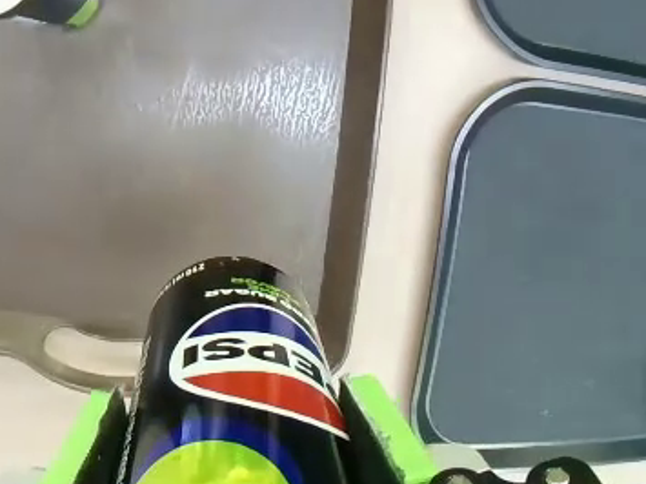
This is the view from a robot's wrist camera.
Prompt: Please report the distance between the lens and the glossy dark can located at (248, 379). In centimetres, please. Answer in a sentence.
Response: The camera is separated from the glossy dark can located at (248, 379) by 13.9 centimetres.

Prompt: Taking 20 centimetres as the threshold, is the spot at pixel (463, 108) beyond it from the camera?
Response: Yes

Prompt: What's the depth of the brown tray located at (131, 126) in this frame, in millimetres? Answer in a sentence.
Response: Relative to the camera, the brown tray located at (131, 126) sits at a depth of 366 millimetres.

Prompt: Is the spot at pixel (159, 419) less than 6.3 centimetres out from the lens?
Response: No

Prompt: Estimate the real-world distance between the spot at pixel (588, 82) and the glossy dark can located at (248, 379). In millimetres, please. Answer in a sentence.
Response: The segment joining the spot at pixel (588, 82) and the glossy dark can located at (248, 379) has a length of 342 millimetres.

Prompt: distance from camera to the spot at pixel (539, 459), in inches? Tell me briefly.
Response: The spot at pixel (539, 459) sits 18.0 inches from the camera.

